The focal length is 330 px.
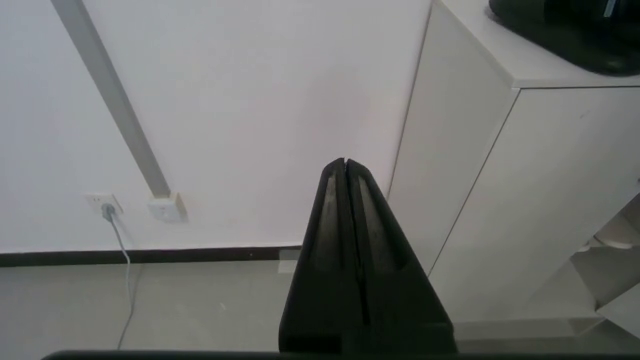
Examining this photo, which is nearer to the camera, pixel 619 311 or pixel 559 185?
pixel 559 185

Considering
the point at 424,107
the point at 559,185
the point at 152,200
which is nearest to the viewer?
the point at 559,185

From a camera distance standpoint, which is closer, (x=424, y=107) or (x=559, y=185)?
(x=559, y=185)

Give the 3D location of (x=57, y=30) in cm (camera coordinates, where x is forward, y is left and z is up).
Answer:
(49.0, 39.0, 22.8)

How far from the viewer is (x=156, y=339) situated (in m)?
0.80

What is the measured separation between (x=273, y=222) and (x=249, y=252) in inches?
5.62

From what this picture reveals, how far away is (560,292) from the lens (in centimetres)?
75.8

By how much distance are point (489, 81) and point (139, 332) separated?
0.91 m

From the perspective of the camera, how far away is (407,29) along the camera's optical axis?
49.7cm

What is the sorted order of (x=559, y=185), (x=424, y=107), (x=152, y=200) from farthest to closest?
(x=152, y=200) → (x=424, y=107) → (x=559, y=185)

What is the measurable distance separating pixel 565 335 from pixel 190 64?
1022mm

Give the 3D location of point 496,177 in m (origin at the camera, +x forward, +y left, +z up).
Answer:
(0.356, -0.191, 0.007)

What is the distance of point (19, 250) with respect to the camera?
89.4 cm

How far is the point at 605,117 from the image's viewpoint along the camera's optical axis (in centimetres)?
30.3

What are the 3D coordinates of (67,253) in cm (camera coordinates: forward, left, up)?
(89.7, 68.8, -19.1)

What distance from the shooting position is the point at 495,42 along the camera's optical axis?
0.34 m

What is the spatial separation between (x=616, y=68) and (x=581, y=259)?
2.211 ft

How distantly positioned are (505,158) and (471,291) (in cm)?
32.1

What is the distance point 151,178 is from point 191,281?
34.4cm

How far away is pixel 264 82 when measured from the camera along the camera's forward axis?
0.56 metres

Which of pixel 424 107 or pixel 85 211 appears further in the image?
pixel 85 211

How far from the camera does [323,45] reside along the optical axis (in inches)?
20.27

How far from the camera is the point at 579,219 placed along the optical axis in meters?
0.43
